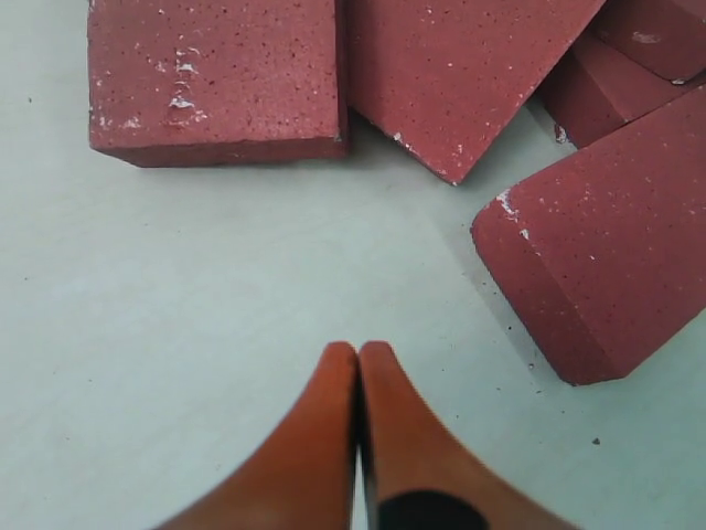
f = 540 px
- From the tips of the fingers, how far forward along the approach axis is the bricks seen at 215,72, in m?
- 0.167 m.
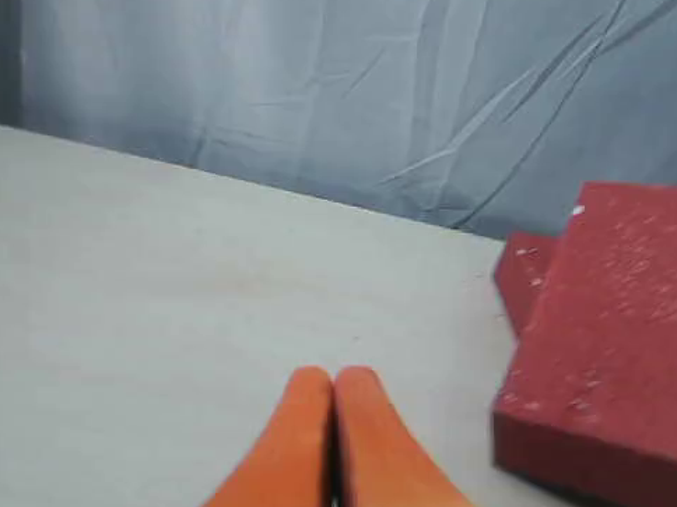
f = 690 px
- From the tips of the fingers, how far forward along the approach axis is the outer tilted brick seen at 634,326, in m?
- 0.266 m.
